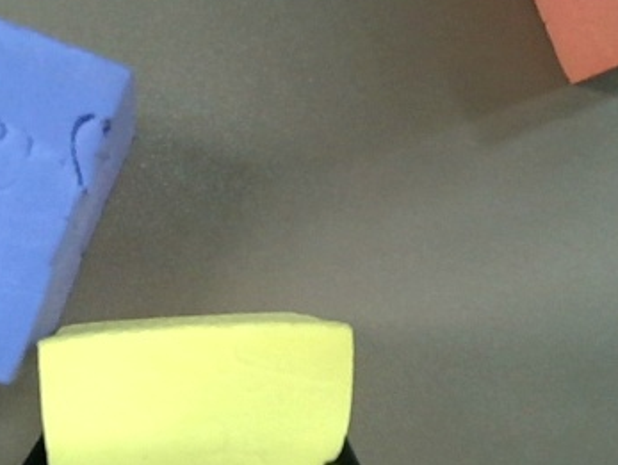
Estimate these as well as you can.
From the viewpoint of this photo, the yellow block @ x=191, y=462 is 4.8 inches away.
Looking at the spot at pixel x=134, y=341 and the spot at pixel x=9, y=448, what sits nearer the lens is the spot at pixel x=134, y=341.
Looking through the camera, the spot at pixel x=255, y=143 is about 7.6 inches away.
